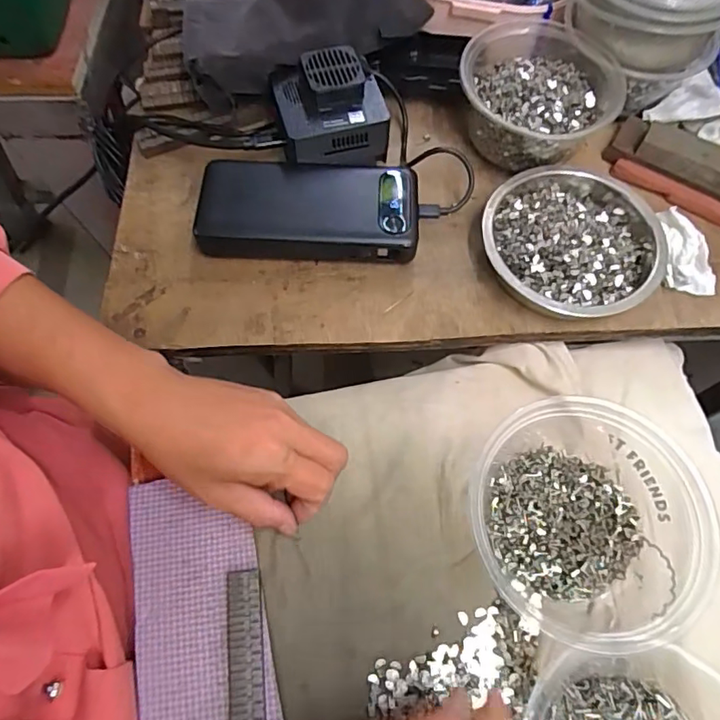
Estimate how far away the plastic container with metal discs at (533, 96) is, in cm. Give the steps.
Opposite edges: (461, 88), (626, 88)
Real span ≈ 12.6 cm
Span in pixels = 626 − 461 = 165 px
Focal length ≈ 540 px
Distance = focal length × real span ÷ span in pixels = 540 × 12.6 ÷ 165 = 41.2 cm
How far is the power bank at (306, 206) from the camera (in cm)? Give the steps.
Opposite edges: (197, 207), (419, 217)
Real span ≈ 16.2 cm
Span in pixels = √((419 − 197)² + (217 − 207)²) = 222 px
Distance = focal length × real span ÷ span in pixels = 540 × 16.2 ÷ 222 = 39.4 cm
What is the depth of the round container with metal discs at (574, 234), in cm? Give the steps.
Opposite edges: (482, 241), (666, 241)
Real span ≈ 13.1 cm
Span in pixels = 666 − 482 = 184 px
Distance = focal length × real span ÷ span in pixels = 540 × 13.1 ÷ 184 = 38.4 cm
